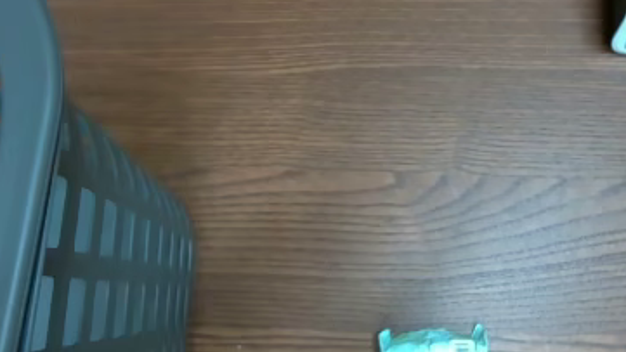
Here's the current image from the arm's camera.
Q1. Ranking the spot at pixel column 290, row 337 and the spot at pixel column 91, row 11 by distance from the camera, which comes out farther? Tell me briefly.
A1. Looks like the spot at pixel column 91, row 11.

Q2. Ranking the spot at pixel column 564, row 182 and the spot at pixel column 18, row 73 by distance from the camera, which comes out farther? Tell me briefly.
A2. Looks like the spot at pixel column 564, row 182.

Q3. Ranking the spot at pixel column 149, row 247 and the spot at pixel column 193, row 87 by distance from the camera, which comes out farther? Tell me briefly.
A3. Looks like the spot at pixel column 193, row 87.

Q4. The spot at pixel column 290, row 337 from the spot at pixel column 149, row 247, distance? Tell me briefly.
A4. Estimated: 0.147 m.

